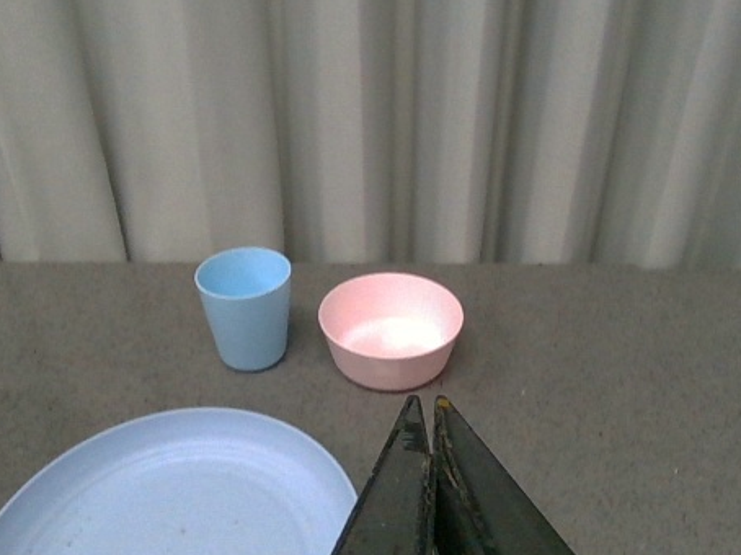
Which half of the picture would contain the cup, left or right, after a flip that keeps the top and bottom edges where they are?
right

Would the test x < width / 2 evaluate to true for the plate at pixel x=186, y=526?
yes

To put the cup at the image centre by turning the camera, should the camera turn left or right?
left

